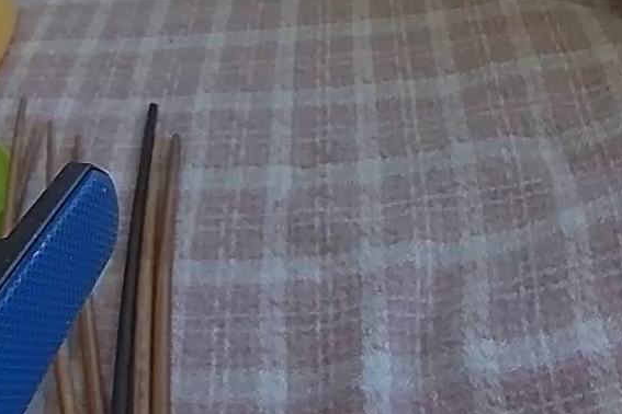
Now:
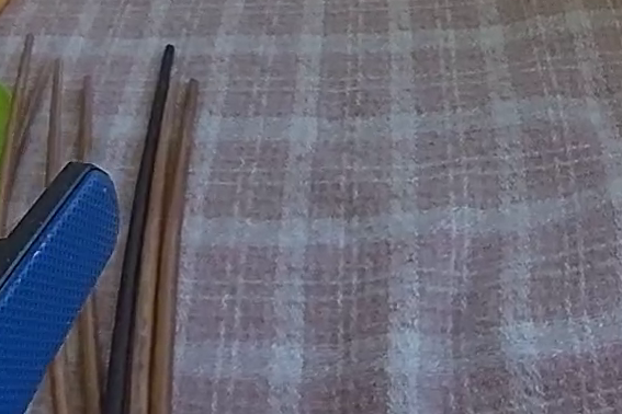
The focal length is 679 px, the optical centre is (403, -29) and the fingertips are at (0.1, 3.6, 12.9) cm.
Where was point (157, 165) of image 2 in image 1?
[147, 215]
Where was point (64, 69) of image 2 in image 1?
[56, 129]
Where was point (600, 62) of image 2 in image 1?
[549, 103]
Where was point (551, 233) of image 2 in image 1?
[506, 261]
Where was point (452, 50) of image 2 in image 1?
[412, 99]
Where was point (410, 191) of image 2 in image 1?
[378, 228]
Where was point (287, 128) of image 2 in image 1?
[264, 177]
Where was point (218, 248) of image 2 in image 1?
[206, 287]
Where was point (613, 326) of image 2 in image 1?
[567, 342]
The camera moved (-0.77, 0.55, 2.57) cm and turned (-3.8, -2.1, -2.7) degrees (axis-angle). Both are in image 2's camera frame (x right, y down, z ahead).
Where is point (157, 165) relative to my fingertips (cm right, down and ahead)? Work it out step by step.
Same point in image 1: (147, 215)
Lens distortion: too large to triangulate
Depth by eye ≈ 24.5 cm
Right of the camera ≈ -9.6 cm
Down from the camera ≈ 7.6 cm
Offset = (right, down, depth) - fingertips = (-9.6, 7.6, 24.5) - (0.1, 3.6, 12.9) = (-9.7, 4.0, 11.6) cm
Between the fingers? no
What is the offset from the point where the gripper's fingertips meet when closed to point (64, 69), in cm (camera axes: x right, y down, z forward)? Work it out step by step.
Same point in image 1: (56, 129)
Lens distortion: too large to triangulate
Depth by eye ≈ 28.6 cm
Right of the camera ≈ -15.9 cm
Down from the camera ≈ 4.6 cm
Offset = (right, down, depth) - fingertips = (-15.9, 4.6, 28.6) - (0.1, 3.6, 12.9) = (-16.0, 1.0, 15.7) cm
Between the fingers? no
